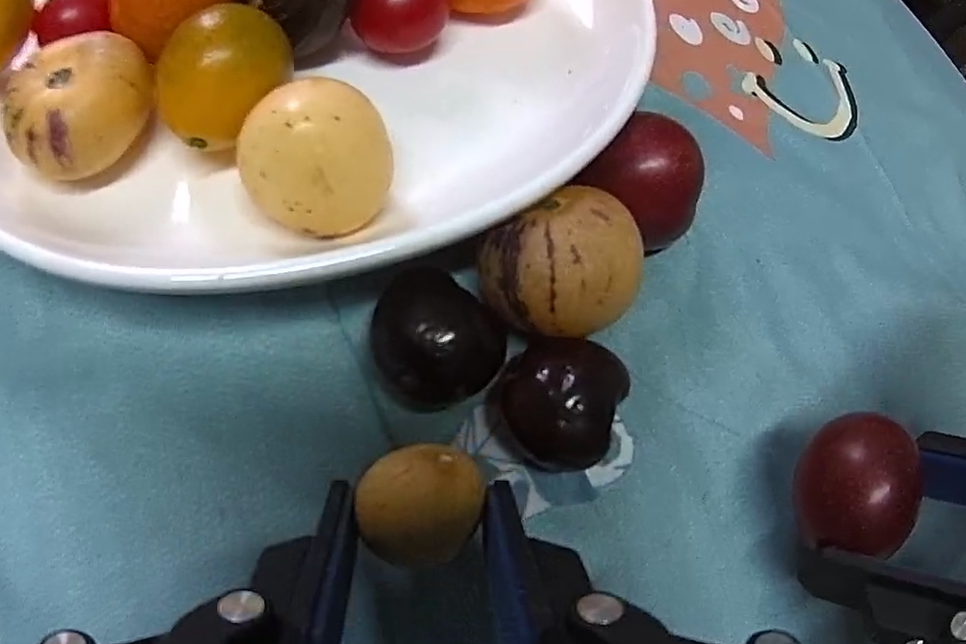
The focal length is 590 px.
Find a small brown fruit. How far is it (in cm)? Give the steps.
Position in the image: (417, 505)
Edges: (355, 506), (483, 506)
Span in pixels = 483 − 355 = 128 px
Physical span ≈ 2.6 cm
Distance from the camera = focal length × physical span ÷ span in pixels = 590 × 2.6 ÷ 128 = 12.0 cm
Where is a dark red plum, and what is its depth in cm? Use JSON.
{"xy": [856, 483], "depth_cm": 10.8}
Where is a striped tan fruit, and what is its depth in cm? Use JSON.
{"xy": [562, 260], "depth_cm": 12.5}
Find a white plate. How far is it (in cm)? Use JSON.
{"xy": [533, 119], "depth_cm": 16.6}
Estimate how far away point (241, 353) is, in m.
0.148
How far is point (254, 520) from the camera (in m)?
0.134
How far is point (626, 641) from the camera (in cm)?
7.0
